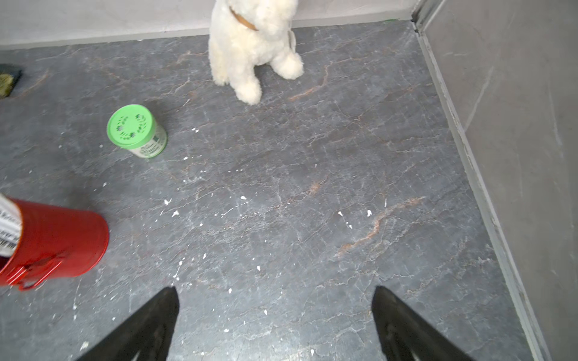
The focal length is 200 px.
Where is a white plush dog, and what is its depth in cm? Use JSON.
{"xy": [251, 39], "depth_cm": 28.7}
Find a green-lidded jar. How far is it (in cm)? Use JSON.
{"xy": [135, 132], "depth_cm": 30.8}
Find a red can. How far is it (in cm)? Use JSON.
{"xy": [63, 243], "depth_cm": 24.3}
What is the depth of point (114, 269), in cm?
30.4
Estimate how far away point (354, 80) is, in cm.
39.7
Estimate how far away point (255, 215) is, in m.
0.33
